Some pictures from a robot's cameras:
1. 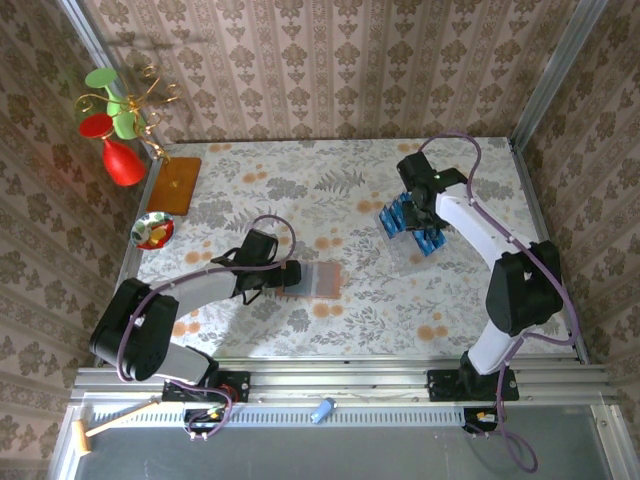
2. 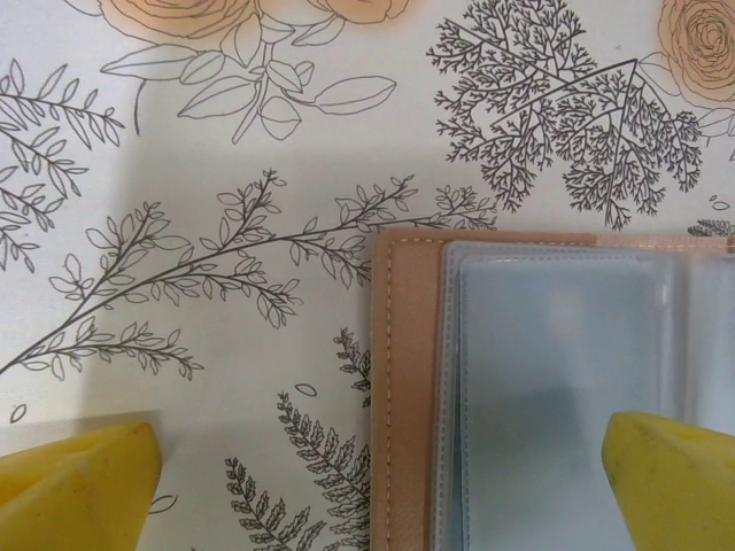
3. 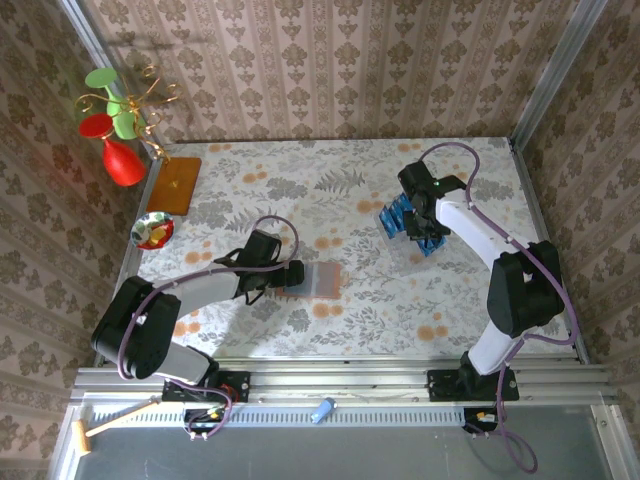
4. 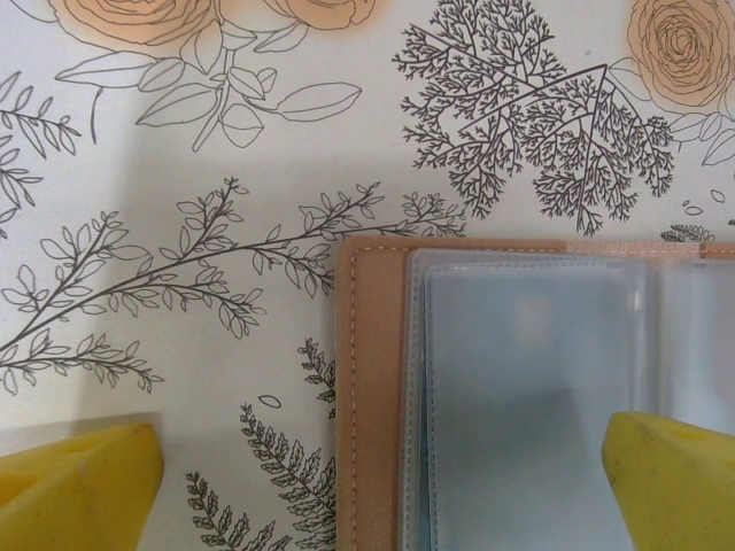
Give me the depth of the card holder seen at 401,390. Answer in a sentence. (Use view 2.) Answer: Its depth is about 10.8 cm.
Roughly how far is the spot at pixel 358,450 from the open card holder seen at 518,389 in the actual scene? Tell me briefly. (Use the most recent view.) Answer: Best guess: 4.2 cm.
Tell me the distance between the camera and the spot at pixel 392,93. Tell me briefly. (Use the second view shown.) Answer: Somewhere near 10.8 cm.
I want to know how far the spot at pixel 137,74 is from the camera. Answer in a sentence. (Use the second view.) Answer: I'd say 9.6 cm.
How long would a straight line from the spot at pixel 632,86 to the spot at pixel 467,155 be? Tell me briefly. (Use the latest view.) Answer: Looks like 5.6 cm.
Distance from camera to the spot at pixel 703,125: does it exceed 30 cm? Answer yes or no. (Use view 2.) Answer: No.
